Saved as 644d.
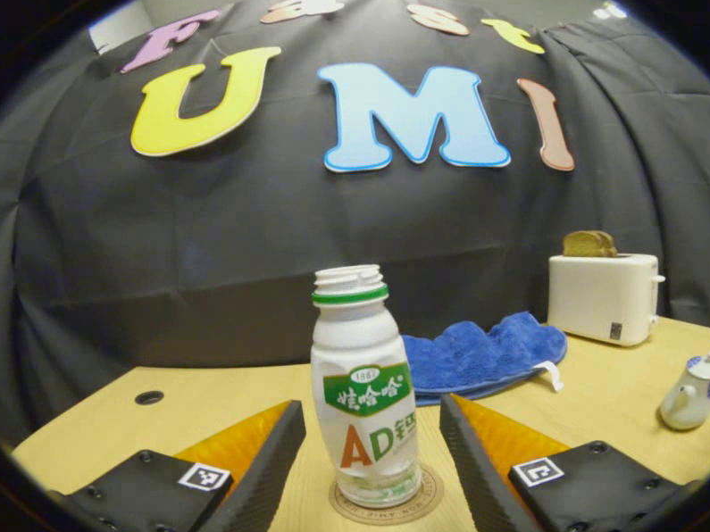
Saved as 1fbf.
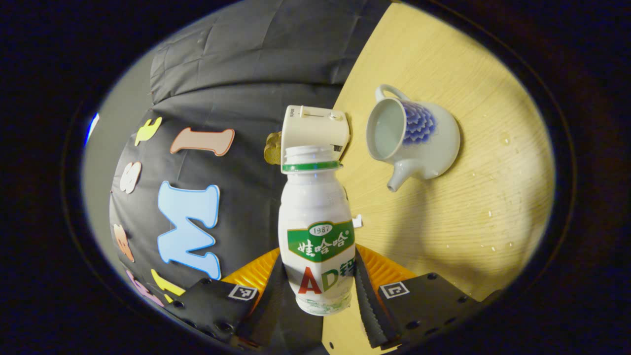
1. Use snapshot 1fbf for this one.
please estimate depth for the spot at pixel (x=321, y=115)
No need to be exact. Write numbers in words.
Thirty-five centimetres.
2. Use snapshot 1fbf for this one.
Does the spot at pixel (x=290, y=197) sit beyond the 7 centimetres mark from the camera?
Yes.
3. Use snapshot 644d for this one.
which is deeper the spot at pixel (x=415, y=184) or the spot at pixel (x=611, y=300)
The spot at pixel (x=415, y=184).
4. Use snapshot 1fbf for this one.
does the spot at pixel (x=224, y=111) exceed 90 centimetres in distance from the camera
No.
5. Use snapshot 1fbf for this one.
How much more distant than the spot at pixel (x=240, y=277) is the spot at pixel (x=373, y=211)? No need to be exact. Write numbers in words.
Eighteen centimetres.
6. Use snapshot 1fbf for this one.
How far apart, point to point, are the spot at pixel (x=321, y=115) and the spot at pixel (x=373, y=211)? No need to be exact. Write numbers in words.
Twenty-seven centimetres.
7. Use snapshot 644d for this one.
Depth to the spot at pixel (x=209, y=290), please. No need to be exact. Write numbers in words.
Forty-three centimetres.
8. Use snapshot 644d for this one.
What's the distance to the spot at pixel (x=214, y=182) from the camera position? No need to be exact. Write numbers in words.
Forty centimetres.
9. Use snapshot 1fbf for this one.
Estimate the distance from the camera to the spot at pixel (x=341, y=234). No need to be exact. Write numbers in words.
Ten centimetres.
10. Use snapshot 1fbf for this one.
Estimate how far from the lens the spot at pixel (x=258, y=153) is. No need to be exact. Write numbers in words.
Fifty-five centimetres.
